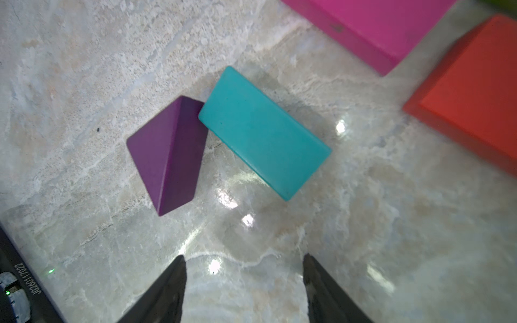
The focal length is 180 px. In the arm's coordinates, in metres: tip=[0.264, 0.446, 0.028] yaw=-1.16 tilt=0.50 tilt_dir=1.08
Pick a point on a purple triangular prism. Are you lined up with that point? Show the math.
Purple triangular prism: pixel (167, 153)
Spot straight below the gripper: (255, 251)
Gap right in the picture ≈ -0.034 m
Gap up in the picture ≈ 0.054 m
Picture right, in the arm's axes = (cos(yaw), sin(yaw)) = (cos(-1.16), sin(-1.16)) = (0.399, -0.917)
Picture up, in the arm's axes = (-sin(yaw), cos(yaw)) = (0.917, 0.399)
Move = gap right × picture right + gap up × picture up = -0.034 × (0.399, -0.917) + 0.054 × (0.917, 0.399) = (0.036, 0.053) m
Goal = tip + move = (0.264, 0.446) + (0.036, 0.053) = (0.300, 0.499) m
Length of the move = √(0.036² + 0.053²) = 0.064 m
Lined up (within 0.02 m)? 0.064 ≥ 0.02, so no
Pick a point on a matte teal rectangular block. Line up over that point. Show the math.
Matte teal rectangular block: pixel (264, 132)
Spot straight below the gripper: (255, 251)
Gap right in the picture ≈ 0.010 m
Gap up in the picture ≈ 0.063 m
Picture right, in the arm's axes = (cos(yaw), sin(yaw)) = (cos(-1.16), sin(-1.16)) = (0.399, -0.917)
Picture up, in the arm's axes = (-sin(yaw), cos(yaw)) = (0.917, 0.399)
Move = gap right × picture right + gap up × picture up = 0.010 × (0.399, -0.917) + 0.063 × (0.917, 0.399) = (0.062, 0.016) m
Goal = tip + move = (0.264, 0.446) + (0.062, 0.016) = (0.326, 0.462) m
Length of the move = √(0.062² + 0.016²) = 0.064 m
Already lined up (within 0.02 m)? 0.064 ≥ 0.02, so no
